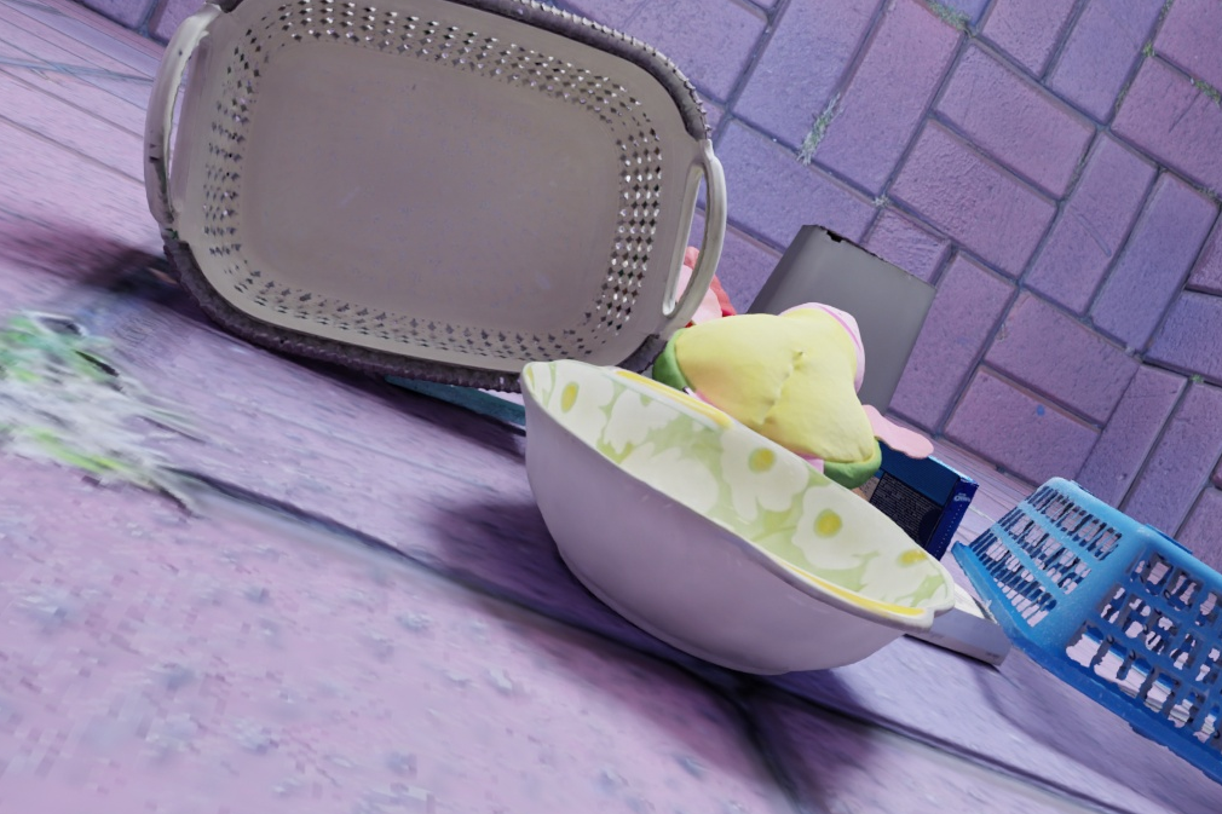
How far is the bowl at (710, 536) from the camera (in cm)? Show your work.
Edge pixels: (524, 367), (953, 608)
Actual size ≈ 19.5 cm
Size in the image = √((953 − 524)² + (608 − 367)²) = 492 px
Focal length ≈ 1110 px
Distance from the camera = focal length × actual size ÷ size in the image = 1110 × 19.5 ÷ 492 = 44.0 cm
